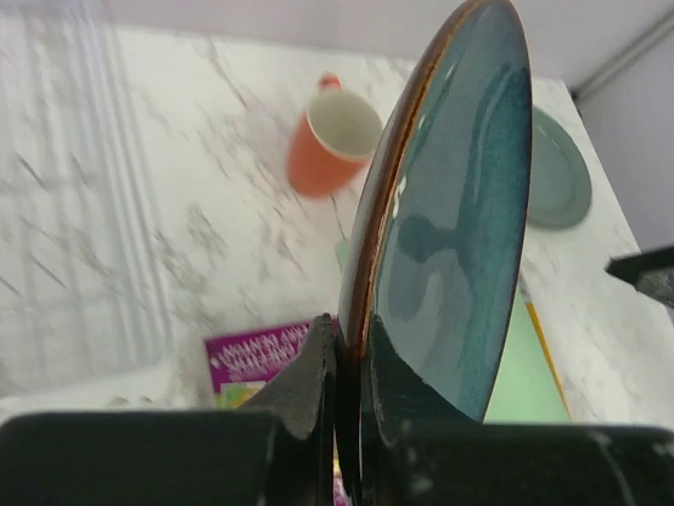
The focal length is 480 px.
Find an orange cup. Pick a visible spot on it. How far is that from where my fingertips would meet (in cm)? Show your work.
Where the fingertips would meet: pixel (350, 326), depth ≈ 14.9 cm
Orange cup: pixel (337, 136), depth ≈ 49.3 cm
Forward = object depth - fingertip depth = 49.3 - 14.9 = 34.4 cm
Right of the fingertips ≈ -1.8 cm
Down from the fingertips ≈ -15.3 cm
Distance = sqrt(forward^2 + right^2 + down^2) = sqrt(34.4^2 + (-1.8)^2 + (-15.3)^2) = 37.7 cm
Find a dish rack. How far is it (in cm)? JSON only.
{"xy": [63, 301], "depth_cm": 38.9}
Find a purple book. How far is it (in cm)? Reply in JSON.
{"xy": [247, 359], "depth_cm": 41.0}
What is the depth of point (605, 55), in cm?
80.1
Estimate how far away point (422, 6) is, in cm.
59.6
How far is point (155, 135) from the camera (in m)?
0.476
